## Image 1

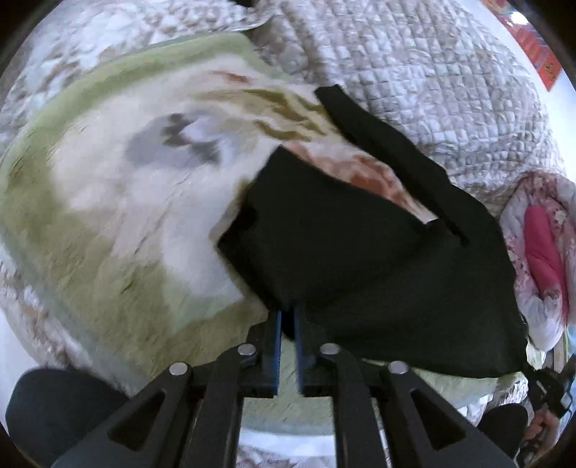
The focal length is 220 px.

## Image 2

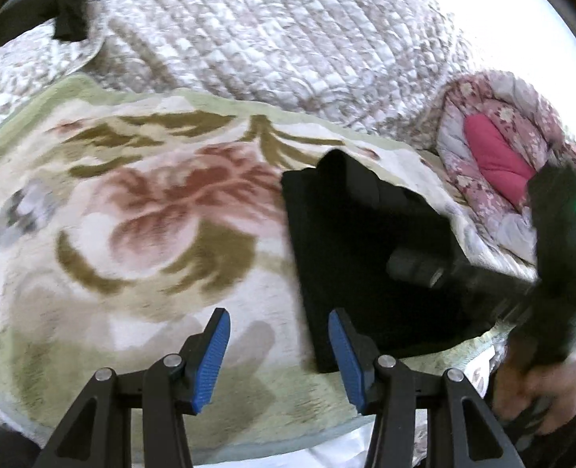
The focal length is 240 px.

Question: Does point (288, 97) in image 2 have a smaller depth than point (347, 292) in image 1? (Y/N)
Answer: N

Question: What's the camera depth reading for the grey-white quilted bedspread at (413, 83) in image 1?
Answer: approx. 31.6 centimeters

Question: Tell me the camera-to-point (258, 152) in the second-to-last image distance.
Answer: approx. 16.8 centimeters

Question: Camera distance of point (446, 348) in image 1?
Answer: approx. 15.1 centimeters

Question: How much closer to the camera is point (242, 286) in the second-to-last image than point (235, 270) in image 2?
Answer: 4.7 centimeters

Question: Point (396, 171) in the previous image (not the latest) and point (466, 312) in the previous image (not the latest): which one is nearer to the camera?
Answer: point (466, 312) in the previous image (not the latest)

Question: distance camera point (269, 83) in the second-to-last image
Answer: approx. 23.1 centimeters

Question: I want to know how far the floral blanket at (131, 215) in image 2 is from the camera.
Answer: approx. 18.6 centimeters

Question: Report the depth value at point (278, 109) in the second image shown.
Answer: approx. 41.1 centimeters

